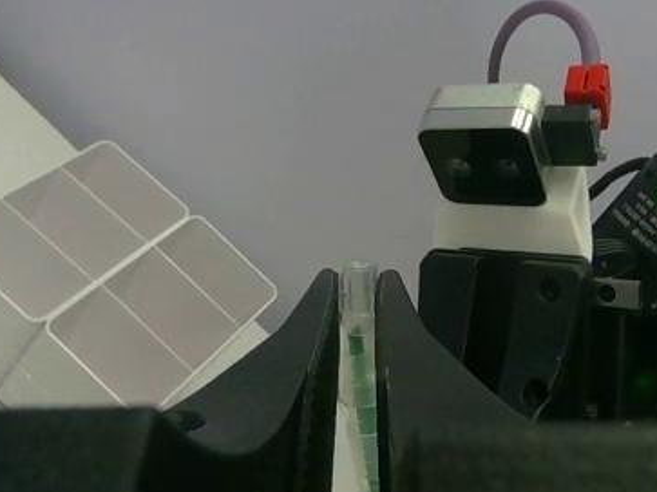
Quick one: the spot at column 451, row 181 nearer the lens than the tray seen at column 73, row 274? yes
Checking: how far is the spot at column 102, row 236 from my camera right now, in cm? I'd say 56.4 cm.
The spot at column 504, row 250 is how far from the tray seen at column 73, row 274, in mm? Close to 360 mm.
